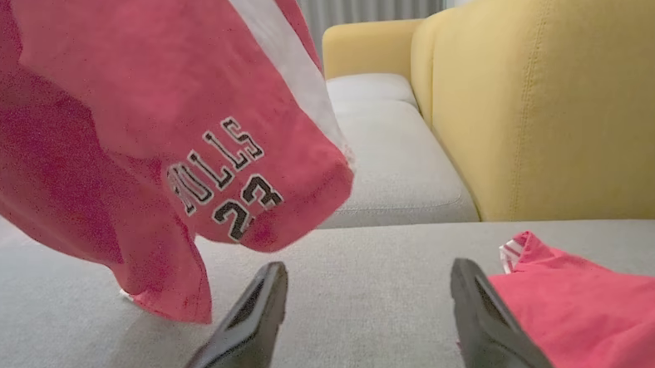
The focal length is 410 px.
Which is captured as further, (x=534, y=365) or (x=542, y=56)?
(x=542, y=56)

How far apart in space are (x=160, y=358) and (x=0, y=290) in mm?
261

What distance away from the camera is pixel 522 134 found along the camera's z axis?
57.1 centimetres

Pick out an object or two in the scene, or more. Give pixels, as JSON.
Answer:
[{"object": "garment", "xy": [103, 71]}]

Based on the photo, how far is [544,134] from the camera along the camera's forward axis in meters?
0.55

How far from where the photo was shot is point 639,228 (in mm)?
460

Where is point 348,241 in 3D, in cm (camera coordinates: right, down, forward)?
(2.5, 6.4, 45.8)

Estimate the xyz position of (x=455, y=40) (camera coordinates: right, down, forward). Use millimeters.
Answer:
(332, -369, 1064)

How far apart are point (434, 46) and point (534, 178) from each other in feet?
3.82

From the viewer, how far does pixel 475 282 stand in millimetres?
96

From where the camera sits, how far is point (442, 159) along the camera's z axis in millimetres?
874

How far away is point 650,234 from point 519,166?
0.19m

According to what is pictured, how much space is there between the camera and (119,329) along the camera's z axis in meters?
0.35

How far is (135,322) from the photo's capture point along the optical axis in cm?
35.4

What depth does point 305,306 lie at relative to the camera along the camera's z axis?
0.35 metres

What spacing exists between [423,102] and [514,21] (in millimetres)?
1230

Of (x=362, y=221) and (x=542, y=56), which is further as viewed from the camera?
(x=362, y=221)

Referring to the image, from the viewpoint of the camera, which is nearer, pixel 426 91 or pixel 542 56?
pixel 542 56
